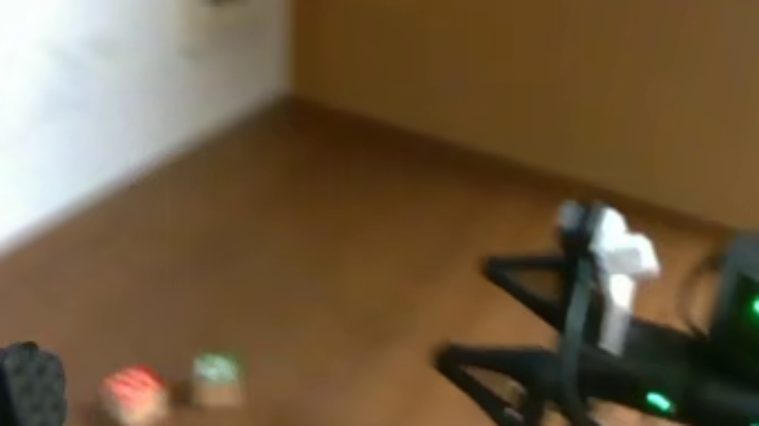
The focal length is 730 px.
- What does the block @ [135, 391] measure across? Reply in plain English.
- About 46 mm.
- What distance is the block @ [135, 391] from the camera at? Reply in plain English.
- The depth is 587 mm.
